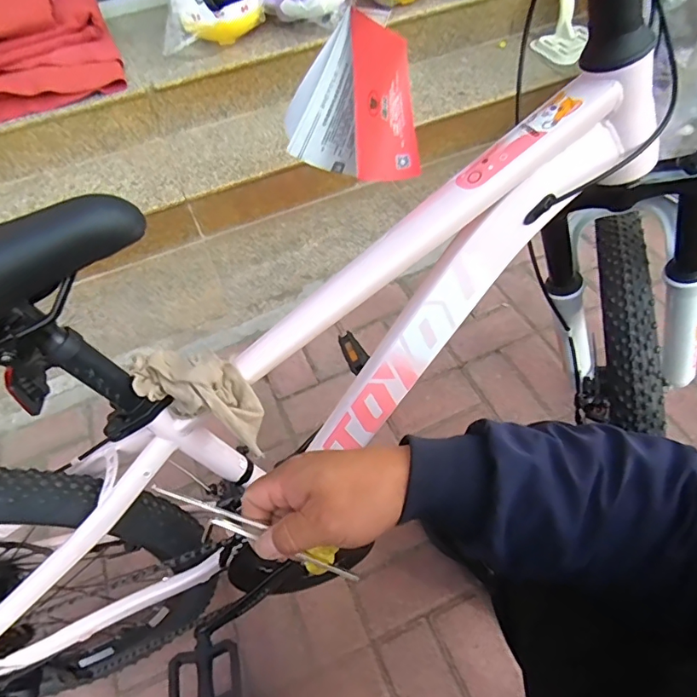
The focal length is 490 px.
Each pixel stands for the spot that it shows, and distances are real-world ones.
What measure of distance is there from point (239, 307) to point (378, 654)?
82.4 centimetres

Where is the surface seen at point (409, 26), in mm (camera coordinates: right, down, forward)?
(175, -923, 1404)

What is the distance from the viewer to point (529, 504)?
0.33 metres

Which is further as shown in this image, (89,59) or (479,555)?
(89,59)

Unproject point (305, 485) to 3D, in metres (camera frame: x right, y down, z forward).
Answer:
(-0.030, 0.096, 0.342)

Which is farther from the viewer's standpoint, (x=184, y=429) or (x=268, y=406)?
(x=268, y=406)

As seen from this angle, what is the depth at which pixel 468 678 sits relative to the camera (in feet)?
2.47

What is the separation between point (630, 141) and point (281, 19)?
48.38 inches

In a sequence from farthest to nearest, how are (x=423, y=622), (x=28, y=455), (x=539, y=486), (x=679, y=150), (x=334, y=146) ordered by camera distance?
(x=679, y=150) → (x=28, y=455) → (x=423, y=622) → (x=334, y=146) → (x=539, y=486)

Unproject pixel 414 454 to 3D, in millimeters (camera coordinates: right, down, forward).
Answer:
(48, 77, 355)

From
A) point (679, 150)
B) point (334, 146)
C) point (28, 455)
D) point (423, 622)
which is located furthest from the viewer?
point (679, 150)

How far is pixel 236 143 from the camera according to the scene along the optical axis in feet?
4.46

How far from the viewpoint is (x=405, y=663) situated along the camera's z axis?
2.531 ft

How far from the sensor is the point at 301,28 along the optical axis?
1.32 meters

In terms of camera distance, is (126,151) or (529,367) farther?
(126,151)

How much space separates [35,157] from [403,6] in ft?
3.55

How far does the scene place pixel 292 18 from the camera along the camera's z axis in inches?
51.22

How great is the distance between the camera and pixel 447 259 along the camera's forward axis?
0.45 meters

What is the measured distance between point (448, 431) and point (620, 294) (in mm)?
550

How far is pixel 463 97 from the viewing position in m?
1.43

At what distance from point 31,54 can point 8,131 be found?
7.67 inches

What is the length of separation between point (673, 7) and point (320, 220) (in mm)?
966

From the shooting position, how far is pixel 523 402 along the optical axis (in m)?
1.01
